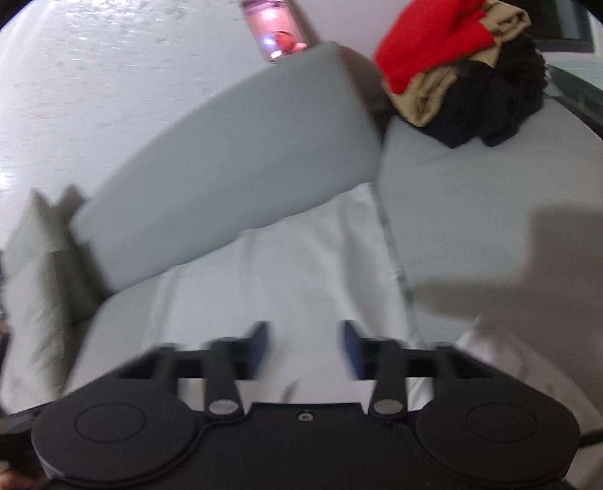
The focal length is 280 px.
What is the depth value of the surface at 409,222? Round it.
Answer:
Close to 32 cm.
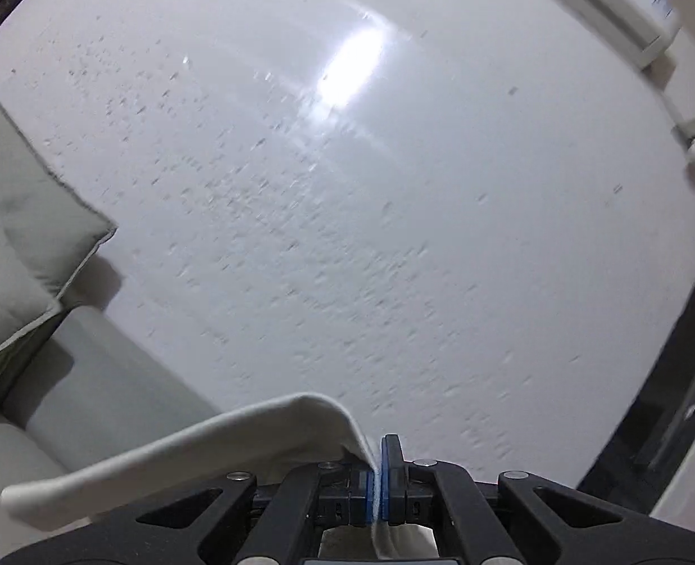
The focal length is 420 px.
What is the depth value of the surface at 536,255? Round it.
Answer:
Close to 94 cm.
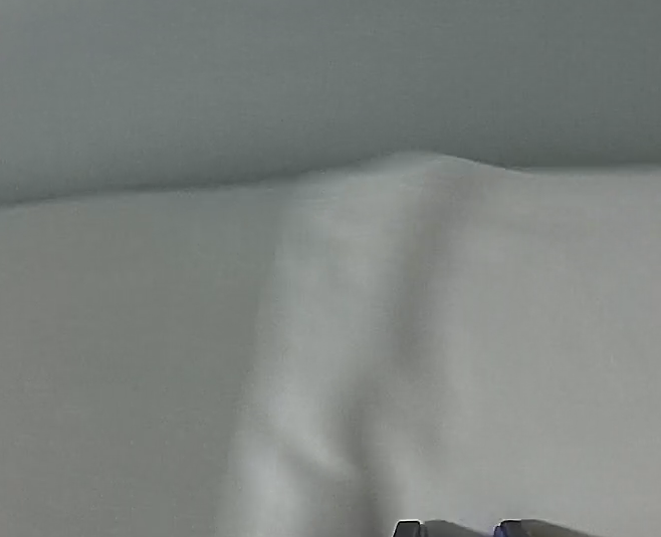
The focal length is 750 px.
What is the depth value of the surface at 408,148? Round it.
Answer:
Close to 31 cm.
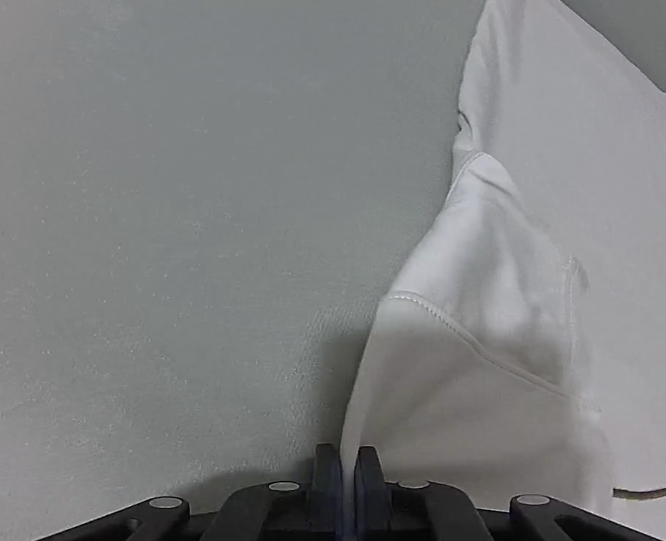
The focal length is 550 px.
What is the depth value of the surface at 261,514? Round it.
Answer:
Close to 9 cm.
